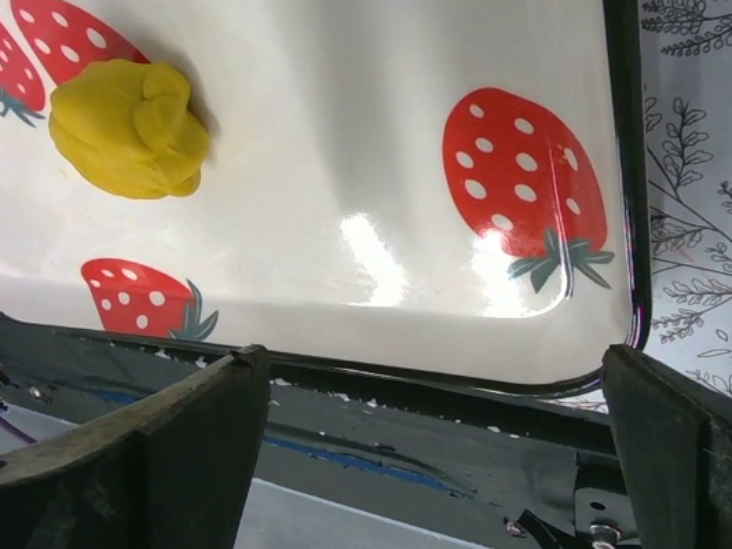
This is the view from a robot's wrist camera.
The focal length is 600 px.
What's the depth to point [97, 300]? 0.302 m
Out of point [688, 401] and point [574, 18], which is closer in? point [688, 401]
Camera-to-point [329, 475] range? 0.342 m
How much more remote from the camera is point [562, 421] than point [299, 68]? 0.062 m
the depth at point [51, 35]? 0.191 m
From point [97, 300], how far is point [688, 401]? 0.277 m
